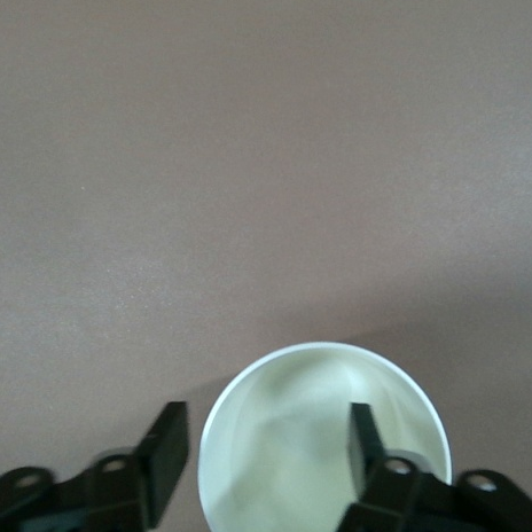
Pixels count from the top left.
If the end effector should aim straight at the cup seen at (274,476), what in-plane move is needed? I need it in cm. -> Shift 0.2 centimeters right and 2.6 centimeters down.
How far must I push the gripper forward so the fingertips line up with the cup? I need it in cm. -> That'd be 2.1 centimeters.
